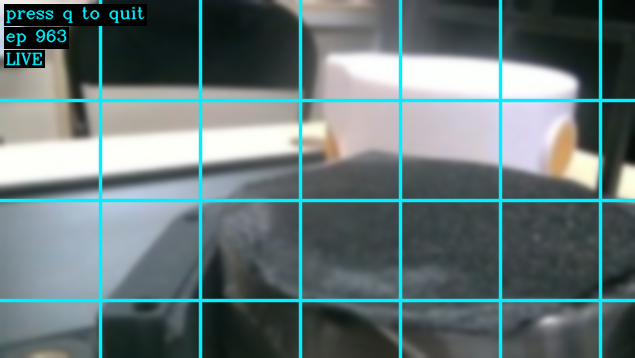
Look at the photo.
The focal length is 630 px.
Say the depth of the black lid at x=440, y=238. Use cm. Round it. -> 8 cm
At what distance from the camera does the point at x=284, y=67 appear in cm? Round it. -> 115 cm
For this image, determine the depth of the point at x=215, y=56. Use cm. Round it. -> 112 cm
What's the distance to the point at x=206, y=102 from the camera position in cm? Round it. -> 170 cm
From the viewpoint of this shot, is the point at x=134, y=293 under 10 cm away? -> yes
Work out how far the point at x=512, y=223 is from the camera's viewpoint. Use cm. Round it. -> 8 cm
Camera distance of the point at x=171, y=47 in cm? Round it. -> 110 cm
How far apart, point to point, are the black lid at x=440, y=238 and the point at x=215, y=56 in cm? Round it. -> 108 cm
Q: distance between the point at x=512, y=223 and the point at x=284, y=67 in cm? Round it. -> 109 cm
